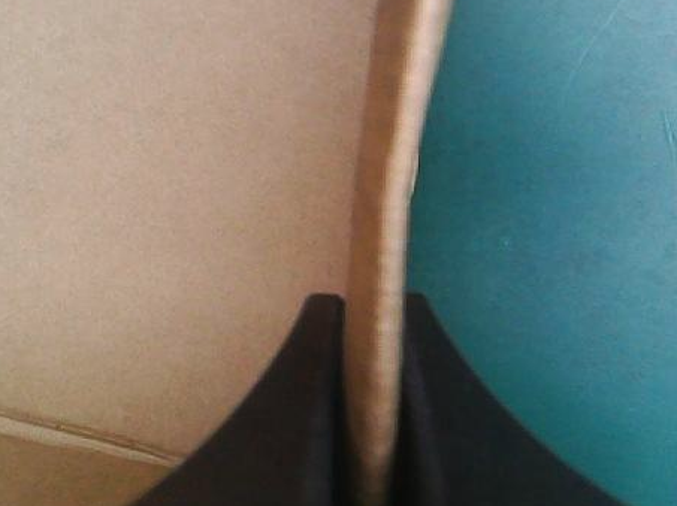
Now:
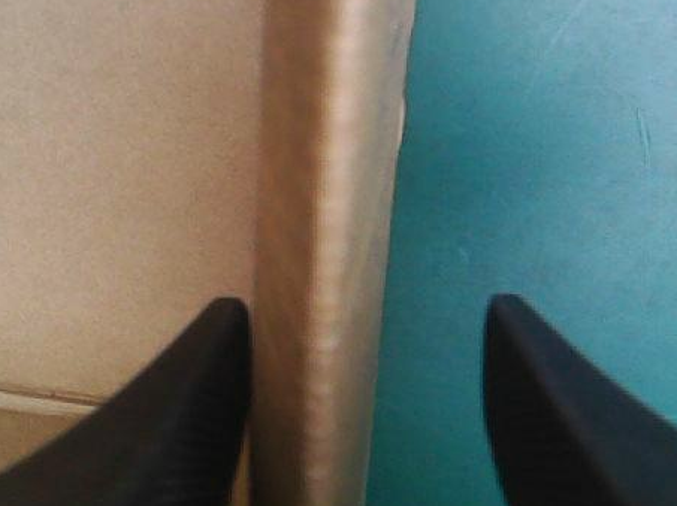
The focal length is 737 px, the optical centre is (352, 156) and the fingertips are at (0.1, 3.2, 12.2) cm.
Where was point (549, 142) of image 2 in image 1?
[583, 142]
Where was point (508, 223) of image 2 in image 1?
[546, 215]
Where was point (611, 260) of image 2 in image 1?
[642, 250]
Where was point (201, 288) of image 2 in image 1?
[280, 292]
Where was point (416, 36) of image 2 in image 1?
[461, 49]
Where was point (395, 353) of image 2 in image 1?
[443, 331]
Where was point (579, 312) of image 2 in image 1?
[613, 299]
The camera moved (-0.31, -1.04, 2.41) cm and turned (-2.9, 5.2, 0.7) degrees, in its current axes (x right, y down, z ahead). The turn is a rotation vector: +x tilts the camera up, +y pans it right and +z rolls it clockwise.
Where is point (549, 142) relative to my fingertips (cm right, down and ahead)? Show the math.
Same point in image 1: (583, 142)
Lens distortion: small
With the camera's turn undone = (583, 142) rotated by (2.9, -5.2, -0.7) degrees = (511, 103)
Disparity in y = 103 − 142 = -39 px
Pixels from centre = 103 − 156 = -53 px
Depth = (focal length × move down − pixels from centre × move ahead) ÷ disparity = (737 × (-1.04) − (-53) × 2.41) ÷ (-39) = (-766.48 − (-127.73)) ÷ (-39) = -638.75 ÷ (-39) = 16.4 cm
Right of the camera = (x − centre x) × depth ÷ focal length = (549 − 352) × 16.4 ÷ 737 = 4.4 cm
Down from the camera = (y − centre y) × depth ÷ focal length = (142 − 156) × 16.4 ÷ 737 = -0.3 cm
Offset = (right, down, depth) − fingertips = (4.4, -0.3, 16.4) − (0.1, 3.2, 12.2) = (4.3, -3.5, 4.2) cm
Is that point where the fingertips would close? no
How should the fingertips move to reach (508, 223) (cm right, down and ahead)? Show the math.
Same point in image 1: (546, 215)
Lens distortion: small
With the camera's turn undone = (546, 215) rotated by (2.9, -5.2, -0.7) degrees = (476, 175)
Disparity in y = 175 − 223 = -48 px
Pixels from centre = 175 − 156 = 19 px
Depth = (focal length × move down − pixels from centre × move ahead) ÷ disparity = (737 × (-1.04) − 19 × 2.41) ÷ (-48) = (-766.48 − 45.79) ÷ (-48) = -812.27 ÷ (-48) = 16.9 cm
Right of the camera = (x − centre x) × depth ÷ focal length = (508 − 352) × 16.9 ÷ 737 = 3.6 cm
Down from the camera = (y − centre y) × depth ÷ focal length = (223 − 156) × 16.9 ÷ 737 = 1.5 cm
Offset = (right, down, depth) − fingertips = (3.6, 1.5, 16.9) − (0.1, 3.2, 12.2) = (3.5, -1.7, 4.7) cm
Is that point where the fingertips would close? no
